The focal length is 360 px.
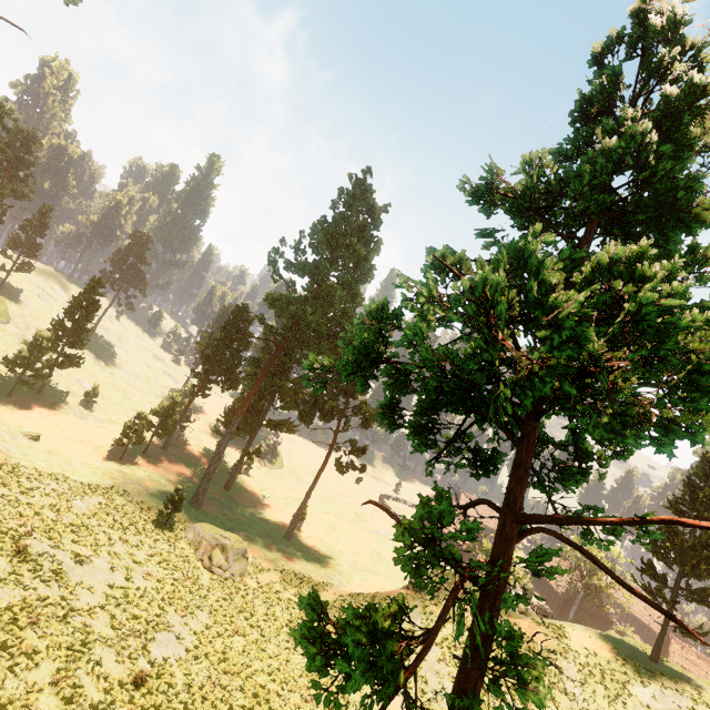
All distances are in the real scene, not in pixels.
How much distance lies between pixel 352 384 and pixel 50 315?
203 feet

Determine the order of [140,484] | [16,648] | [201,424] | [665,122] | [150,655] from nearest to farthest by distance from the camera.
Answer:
[665,122], [16,648], [150,655], [140,484], [201,424]

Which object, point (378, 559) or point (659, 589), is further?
point (378, 559)

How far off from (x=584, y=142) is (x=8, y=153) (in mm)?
61522

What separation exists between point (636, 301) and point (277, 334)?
34.3 metres

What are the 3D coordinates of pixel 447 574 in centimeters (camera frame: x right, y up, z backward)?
(835, -1975, -3200)

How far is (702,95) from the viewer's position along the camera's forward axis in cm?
699

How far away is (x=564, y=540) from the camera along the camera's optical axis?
7477 mm

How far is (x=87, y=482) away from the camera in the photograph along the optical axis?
32000 millimetres

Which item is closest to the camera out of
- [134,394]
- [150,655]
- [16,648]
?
[16,648]

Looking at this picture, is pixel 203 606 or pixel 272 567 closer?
pixel 203 606

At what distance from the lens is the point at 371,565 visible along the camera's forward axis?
48.6 m

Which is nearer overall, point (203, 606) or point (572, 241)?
point (572, 241)

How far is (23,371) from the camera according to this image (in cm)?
4091

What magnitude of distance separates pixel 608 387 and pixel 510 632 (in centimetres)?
424

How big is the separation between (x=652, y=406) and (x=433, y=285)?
4.15m

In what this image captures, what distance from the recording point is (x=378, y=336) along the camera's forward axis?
8.07m

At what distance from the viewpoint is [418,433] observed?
898 cm

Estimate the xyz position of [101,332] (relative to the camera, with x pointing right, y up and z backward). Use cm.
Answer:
(-5659, 508, -7925)

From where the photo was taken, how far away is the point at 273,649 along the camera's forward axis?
69.5ft

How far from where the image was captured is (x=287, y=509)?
55.3 metres

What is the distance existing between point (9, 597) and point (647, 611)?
104495 millimetres

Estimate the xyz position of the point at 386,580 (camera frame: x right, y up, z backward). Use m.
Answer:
(3.87, -27.66, -43.50)
